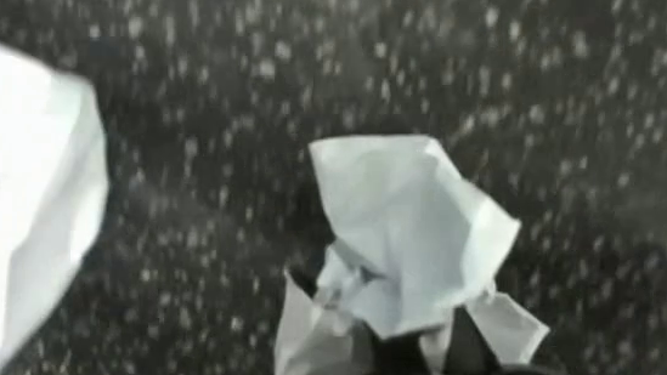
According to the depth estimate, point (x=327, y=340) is 161 mm from the camera.
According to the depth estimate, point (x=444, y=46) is 172 mm from the camera.
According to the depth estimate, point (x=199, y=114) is 181 mm from the camera.
